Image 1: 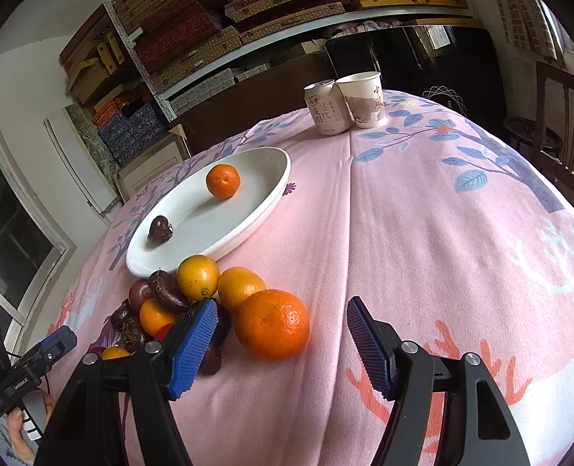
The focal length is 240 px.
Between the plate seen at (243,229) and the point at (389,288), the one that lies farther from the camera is the plate seen at (243,229).
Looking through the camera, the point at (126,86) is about forty-five inches away.
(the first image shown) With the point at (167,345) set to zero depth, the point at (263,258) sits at six inches.
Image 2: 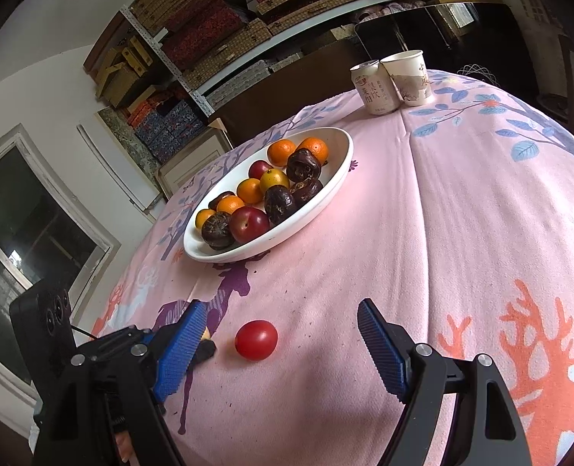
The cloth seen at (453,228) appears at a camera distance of five inches.
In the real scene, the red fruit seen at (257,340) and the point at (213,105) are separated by fifty-four inches, point to point.
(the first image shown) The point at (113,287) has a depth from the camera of twelve inches.
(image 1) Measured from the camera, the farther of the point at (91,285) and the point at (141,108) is the point at (141,108).
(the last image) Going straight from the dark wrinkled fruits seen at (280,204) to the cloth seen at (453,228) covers six inches.
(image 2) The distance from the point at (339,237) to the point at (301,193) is two inches.
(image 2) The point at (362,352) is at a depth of five inches.
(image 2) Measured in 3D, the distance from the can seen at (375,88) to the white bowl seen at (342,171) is nine inches.
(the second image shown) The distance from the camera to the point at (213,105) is forty-seven inches.
